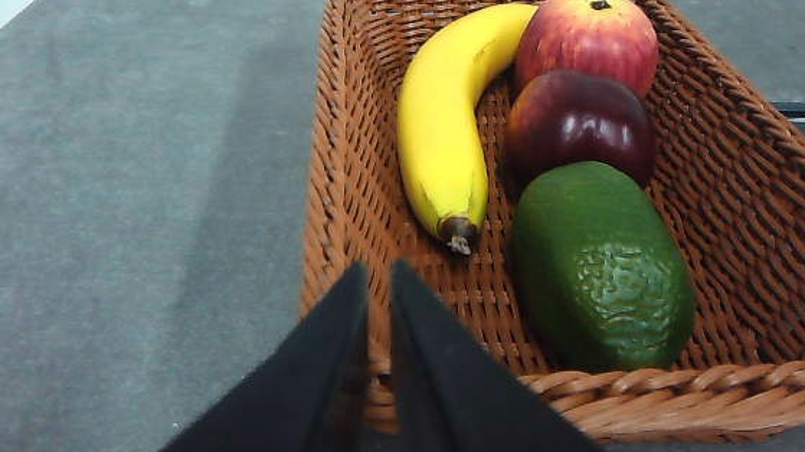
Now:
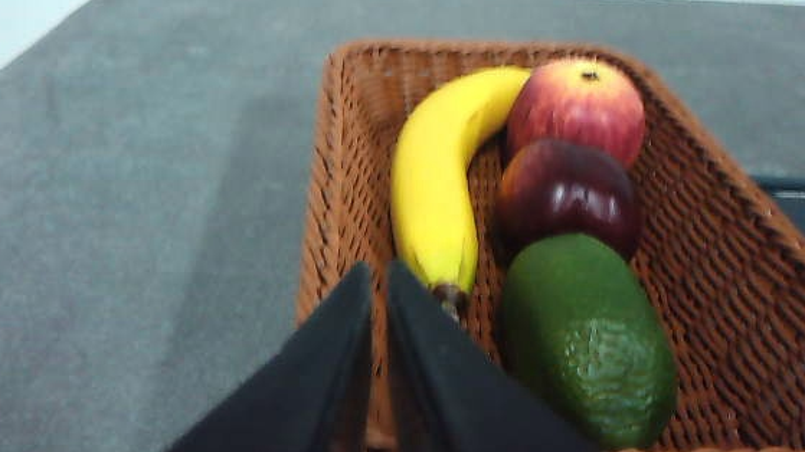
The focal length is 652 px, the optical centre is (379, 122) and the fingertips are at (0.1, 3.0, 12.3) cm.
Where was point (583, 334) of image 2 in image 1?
[597, 258]
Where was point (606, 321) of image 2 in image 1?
[621, 245]
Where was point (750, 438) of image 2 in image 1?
[770, 358]
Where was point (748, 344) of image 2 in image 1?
[767, 266]
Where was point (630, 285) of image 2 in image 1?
[644, 209]
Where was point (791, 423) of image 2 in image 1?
out of view
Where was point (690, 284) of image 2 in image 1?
[707, 210]
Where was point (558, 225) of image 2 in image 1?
[569, 154]
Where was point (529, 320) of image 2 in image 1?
[541, 248]
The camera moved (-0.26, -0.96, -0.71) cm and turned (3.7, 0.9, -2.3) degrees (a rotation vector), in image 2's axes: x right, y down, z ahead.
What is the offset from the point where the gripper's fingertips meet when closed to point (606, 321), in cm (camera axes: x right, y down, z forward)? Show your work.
Match in image 1: (621, 245)
Lens distortion: small
Corrected for the turn = (621, 245) rotated by (-3.7, -0.9, 2.3) degrees = (607, 298)
Shift in y = 298 - 321 = -23 px
Pixels from centre = 298 - 122 = 176 px
Depth = (focal length * move down - pixels from centre * move ahead) / shift = (652 * (-0.96) - 176 * (-0.71)) / (-23) = (-625.92 - (-124.96)) / (-23) = -500.96 / (-23) = 21.8 cm
Right of the camera = (x - centre x) * depth / focal length = (606 - 379) * 21.8 / 652 = 7.6 cm
Down from the camera = (y - centre y) * depth / focal length = (321 - 122) * 21.8 / 652 = 6.7 cm
Offset = (right, down, depth) - fingertips = (7.6, 6.7, 21.8) - (0.1, 3.0, 12.3) = (7.5, 3.7, 9.5) cm
Would the fingertips close on that exact spot? no
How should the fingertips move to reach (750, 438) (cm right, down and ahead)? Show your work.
Match in image 1: (770, 358)
Lens distortion: small
Corrected for the turn = (770, 358) rotated by (-3.7, -0.9, 2.3) degrees = (756, 420)
Shift in y = 420 - 438 = -18 px
Pixels from centre = 420 - 122 = 298 px
Depth = (focal length * move down - pixels from centre * move ahead) / shift = (652 * (-0.96) - 298 * (-0.71)) / (-18) = (-625.92 - (-211.58)) / (-18) = -414.34 / (-18) = 23.0 cm
Right of the camera = (x - centre x) * depth / focal length = (750 - 379) * 23.0 / 652 = 13.1 cm
Down from the camera = (y - centre y) * depth / focal length = (438 - 122) * 23.0 / 652 = 11.1 cm
Offset = (right, down, depth) - fingertips = (13.1, 11.1, 23.0) - (0.1, 3.0, 12.3) = (13.0, 8.1, 10.7) cm
Would the fingertips close on that exact spot? no
